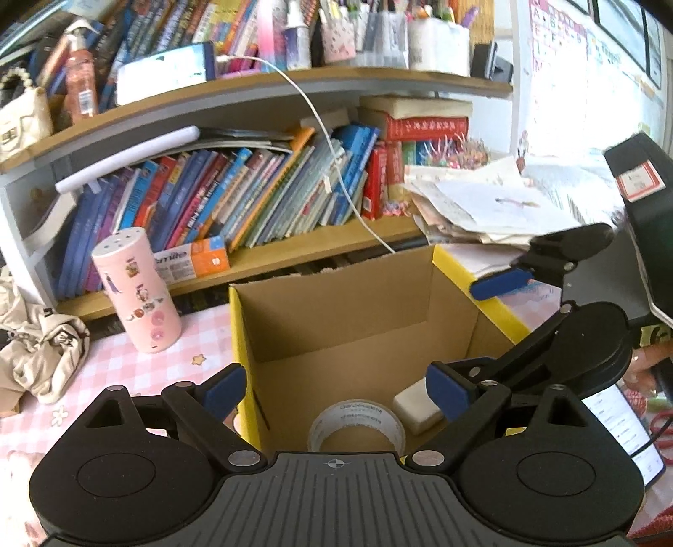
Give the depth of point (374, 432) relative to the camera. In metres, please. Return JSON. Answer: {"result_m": 0.280}
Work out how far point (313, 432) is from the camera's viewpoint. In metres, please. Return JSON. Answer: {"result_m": 0.250}
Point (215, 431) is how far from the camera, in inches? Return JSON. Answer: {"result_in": 2.7}
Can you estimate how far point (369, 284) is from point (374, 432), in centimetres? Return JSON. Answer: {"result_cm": 16.2}
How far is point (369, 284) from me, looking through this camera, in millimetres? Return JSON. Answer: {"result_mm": 356}
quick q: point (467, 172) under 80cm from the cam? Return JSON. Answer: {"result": true}
